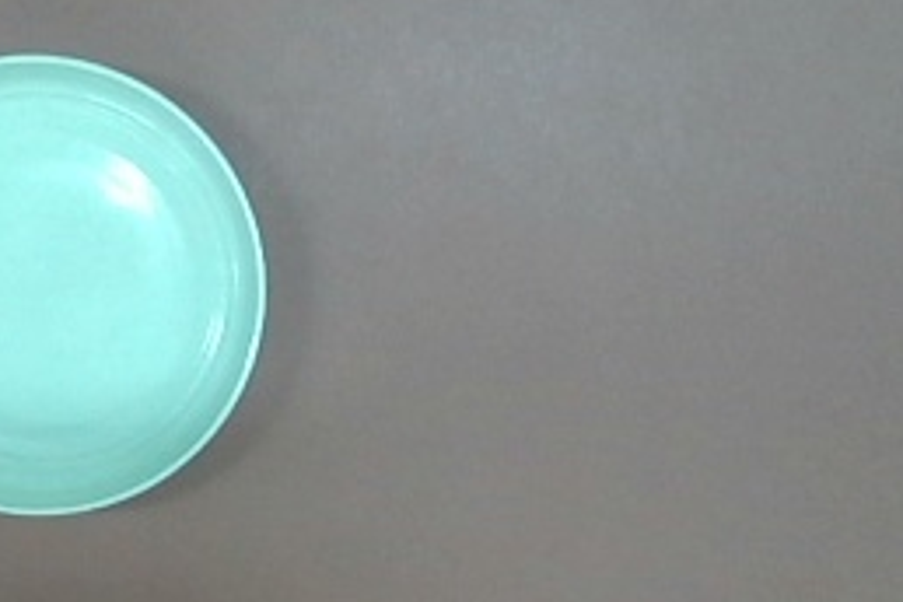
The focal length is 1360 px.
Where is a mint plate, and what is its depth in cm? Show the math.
Location: (40, 288)
Edges: (36, 57), (36, 516)
Size in pixels = 516 - 57 = 459 px
Actual size ≈ 20.0 cm
Depth = focal length · actual size / size in pixels = 1360 · 20.0 / 459 = 59.3 cm
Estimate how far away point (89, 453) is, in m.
0.61
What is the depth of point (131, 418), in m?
0.61
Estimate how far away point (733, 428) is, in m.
0.61
